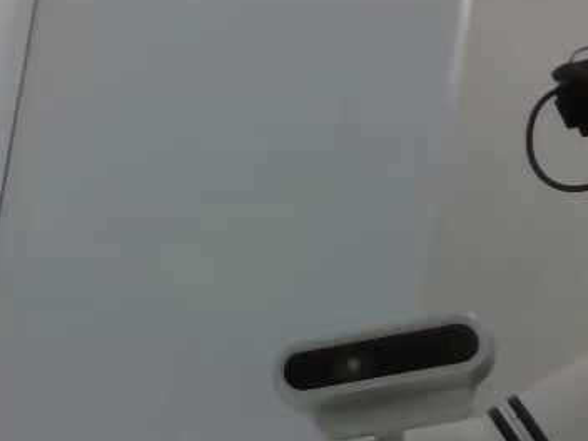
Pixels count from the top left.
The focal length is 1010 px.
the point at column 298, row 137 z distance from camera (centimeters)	87.3
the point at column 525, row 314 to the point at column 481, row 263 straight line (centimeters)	12.2
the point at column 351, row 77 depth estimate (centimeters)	87.8
